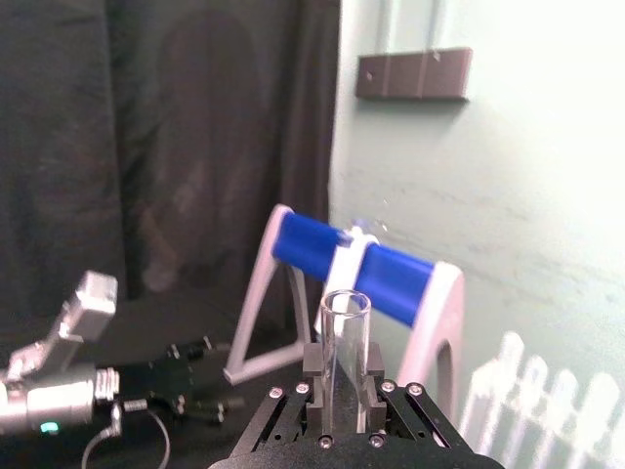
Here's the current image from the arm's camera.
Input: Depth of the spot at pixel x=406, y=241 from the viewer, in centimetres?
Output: Around 88.3cm
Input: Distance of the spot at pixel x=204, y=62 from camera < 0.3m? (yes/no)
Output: No
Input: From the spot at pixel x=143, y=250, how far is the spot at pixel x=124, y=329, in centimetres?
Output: Around 17.4cm
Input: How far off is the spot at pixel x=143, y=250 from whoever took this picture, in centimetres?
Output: Around 80.6cm
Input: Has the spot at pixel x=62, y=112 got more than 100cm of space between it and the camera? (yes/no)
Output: No
